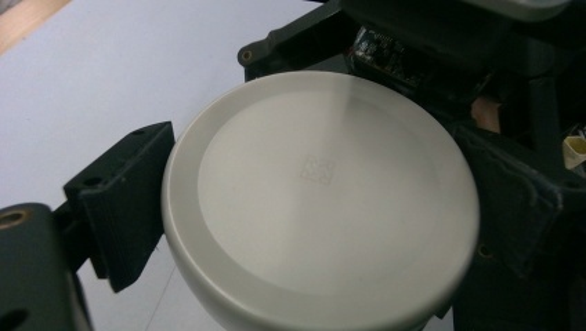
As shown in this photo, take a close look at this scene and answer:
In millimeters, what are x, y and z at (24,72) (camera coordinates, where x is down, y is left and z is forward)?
(-105, 302, 334)

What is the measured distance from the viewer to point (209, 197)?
0.239ft

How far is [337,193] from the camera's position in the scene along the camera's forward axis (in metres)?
0.074

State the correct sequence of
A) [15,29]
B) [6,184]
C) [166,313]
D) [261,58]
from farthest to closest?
[15,29] > [6,184] > [166,313] > [261,58]

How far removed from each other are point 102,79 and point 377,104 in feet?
1.149

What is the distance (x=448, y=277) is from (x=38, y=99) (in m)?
0.401

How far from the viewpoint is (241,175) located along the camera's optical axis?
0.250 ft

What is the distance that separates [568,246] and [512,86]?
0.068 meters

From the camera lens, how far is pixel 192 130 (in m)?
0.082

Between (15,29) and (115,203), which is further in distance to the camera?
(15,29)

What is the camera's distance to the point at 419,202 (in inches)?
2.89

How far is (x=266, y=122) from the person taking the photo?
0.277 ft

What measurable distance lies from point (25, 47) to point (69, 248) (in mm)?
437

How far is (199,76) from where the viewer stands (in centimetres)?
34.2

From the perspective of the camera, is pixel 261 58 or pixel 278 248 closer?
pixel 278 248

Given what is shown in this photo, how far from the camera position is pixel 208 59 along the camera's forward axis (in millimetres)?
359

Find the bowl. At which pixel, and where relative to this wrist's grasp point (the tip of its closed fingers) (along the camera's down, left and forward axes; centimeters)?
[318, 200], offset (1.3, -0.1, -3.5)

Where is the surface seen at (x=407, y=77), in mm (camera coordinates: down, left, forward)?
(-31, -41, 107)
